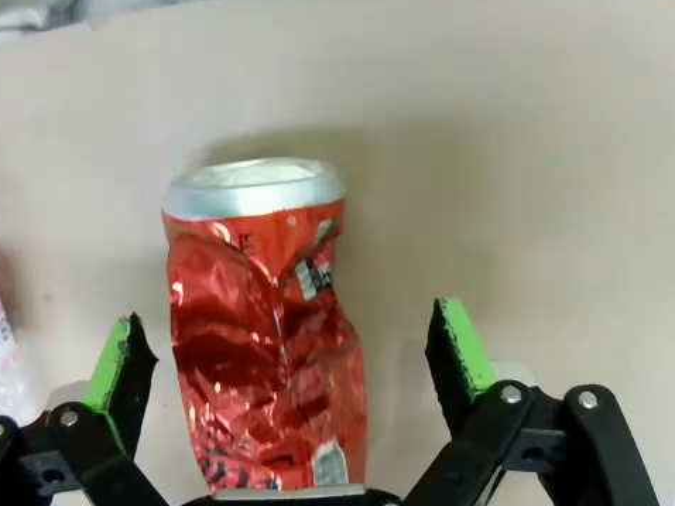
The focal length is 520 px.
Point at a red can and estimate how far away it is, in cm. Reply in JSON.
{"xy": [260, 318], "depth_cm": 12.8}
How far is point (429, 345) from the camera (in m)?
0.138
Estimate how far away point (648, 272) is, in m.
0.158
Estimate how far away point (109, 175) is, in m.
0.168
